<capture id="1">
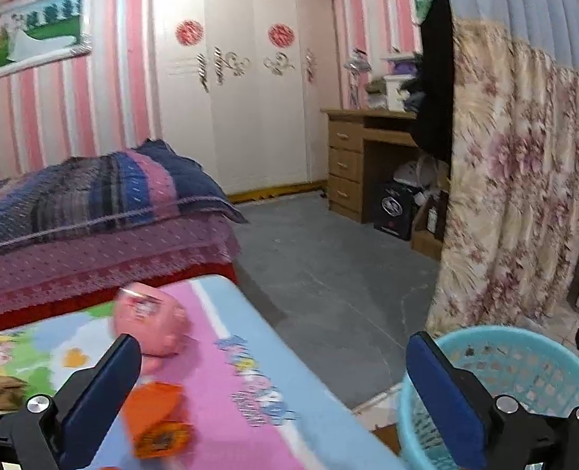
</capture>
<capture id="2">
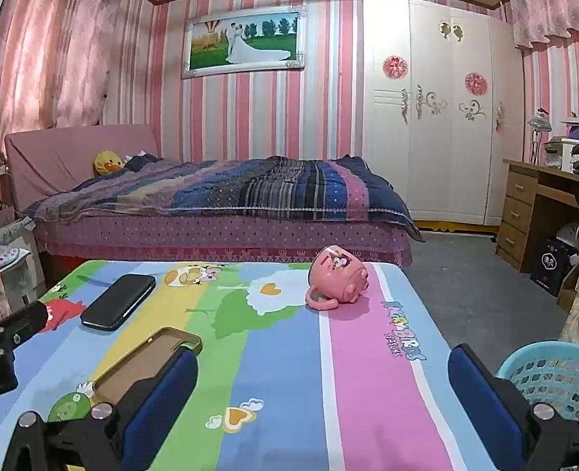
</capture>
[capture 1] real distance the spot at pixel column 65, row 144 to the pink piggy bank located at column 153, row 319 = 2.86 m.
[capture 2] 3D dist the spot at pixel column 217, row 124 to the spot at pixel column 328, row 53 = 1.37 m.
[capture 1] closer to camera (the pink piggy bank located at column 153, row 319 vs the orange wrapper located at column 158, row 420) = The orange wrapper.
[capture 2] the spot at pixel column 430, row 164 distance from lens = 2.39 m.
